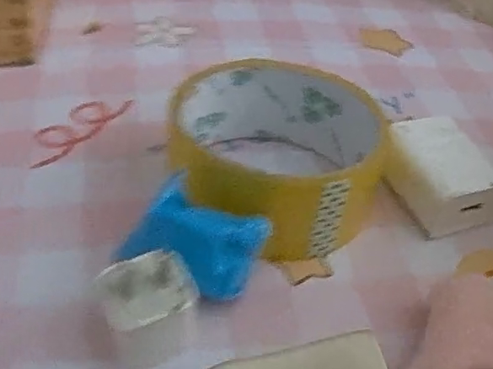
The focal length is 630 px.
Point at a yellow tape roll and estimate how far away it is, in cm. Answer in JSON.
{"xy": [239, 116], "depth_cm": 28.2}
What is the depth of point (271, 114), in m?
0.285
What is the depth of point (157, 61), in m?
0.330
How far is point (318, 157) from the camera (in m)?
0.293
